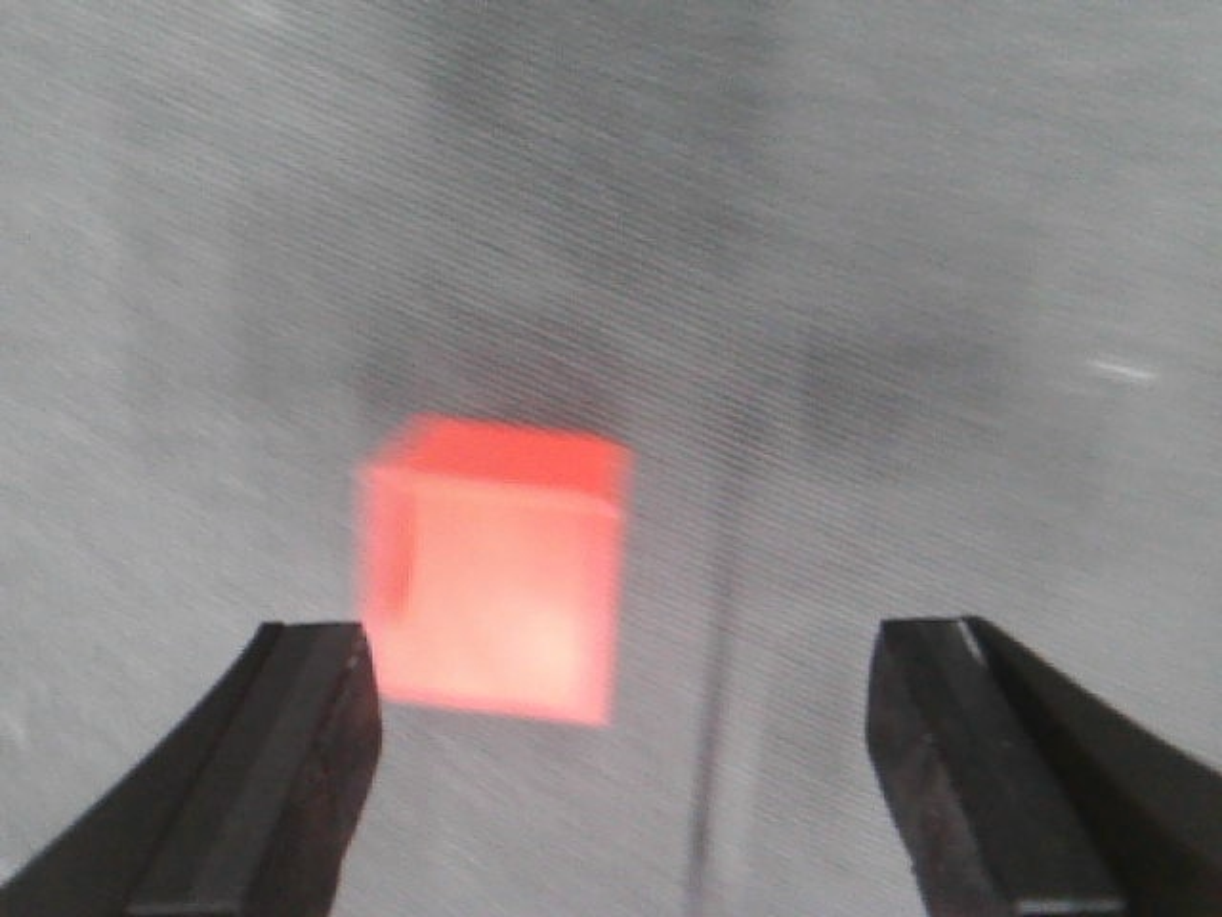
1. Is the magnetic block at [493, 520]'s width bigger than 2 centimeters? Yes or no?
Yes
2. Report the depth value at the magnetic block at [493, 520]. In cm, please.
14.0
